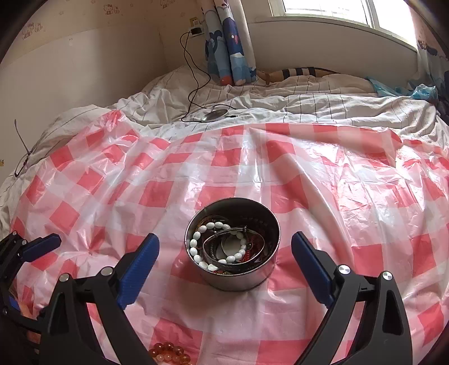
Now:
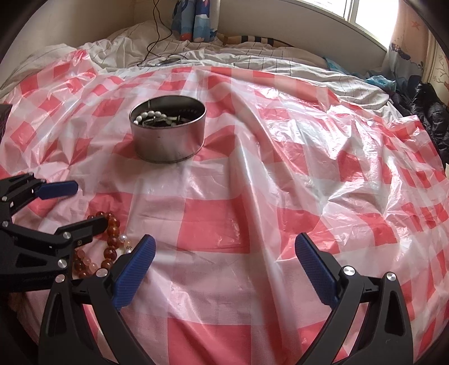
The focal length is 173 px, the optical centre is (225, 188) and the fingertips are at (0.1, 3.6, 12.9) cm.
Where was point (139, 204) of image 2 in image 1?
[210, 343]
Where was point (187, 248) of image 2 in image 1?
out of view
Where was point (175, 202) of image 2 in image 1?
[249, 345]
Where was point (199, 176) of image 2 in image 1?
[274, 313]
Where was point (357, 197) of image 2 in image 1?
[423, 292]
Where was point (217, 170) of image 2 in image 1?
[294, 304]
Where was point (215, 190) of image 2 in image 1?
[290, 329]
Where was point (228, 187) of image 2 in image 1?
[304, 326]
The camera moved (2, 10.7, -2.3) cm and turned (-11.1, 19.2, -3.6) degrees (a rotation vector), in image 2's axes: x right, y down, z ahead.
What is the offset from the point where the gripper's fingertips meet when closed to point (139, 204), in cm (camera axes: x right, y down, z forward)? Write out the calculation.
Match in image 1: (210, 343)
Lens distortion: too large to triangulate
Depth by eye ≈ 15.2 cm
Right of the camera ≈ -8.4 cm
Down from the camera ≈ 1.5 cm
From the fingertips = (right, down, depth) − fingertips = (-8.4, 1.5, 15.2) − (0.1, 3.6, 12.9) = (-8.5, -2.1, 2.3) cm
Would closing now pinch that exact spot? no
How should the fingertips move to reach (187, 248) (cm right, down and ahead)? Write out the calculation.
Match in image 1: out of view, so can't triangulate
Depth by eye ≈ 12.7 cm
Right of the camera ≈ -3.0 cm
Down from the camera ≈ 4.7 cm
From the fingertips = (right, down, depth) − fingertips = (-3.0, 4.7, 12.7) − (0.1, 3.6, 12.9) = (-3.1, 1.1, -0.2) cm
Would closing now pinch that exact spot? maybe
